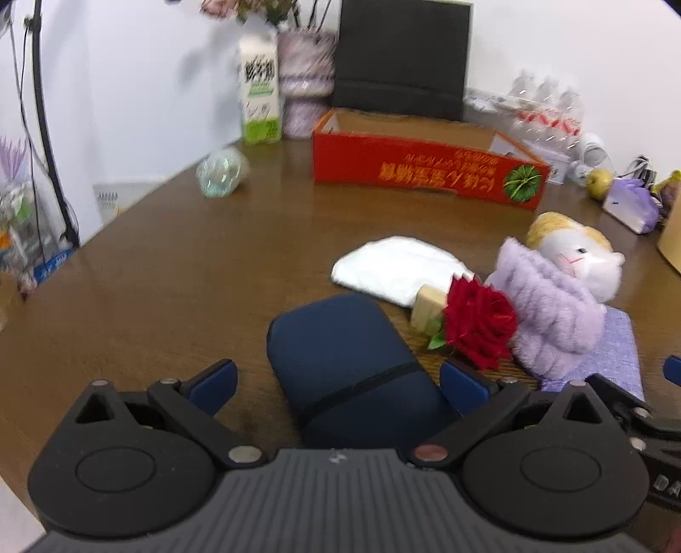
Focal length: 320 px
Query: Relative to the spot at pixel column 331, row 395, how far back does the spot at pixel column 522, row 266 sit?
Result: 2.4 inches
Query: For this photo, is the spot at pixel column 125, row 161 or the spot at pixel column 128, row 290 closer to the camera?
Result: the spot at pixel column 128, row 290
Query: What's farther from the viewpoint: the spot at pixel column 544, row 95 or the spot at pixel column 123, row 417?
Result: the spot at pixel column 544, row 95
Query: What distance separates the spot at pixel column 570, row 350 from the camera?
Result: 5.8 inches
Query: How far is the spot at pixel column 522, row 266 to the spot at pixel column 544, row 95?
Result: 24.8 inches
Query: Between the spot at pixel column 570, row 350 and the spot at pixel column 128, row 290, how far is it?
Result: 13.0 inches
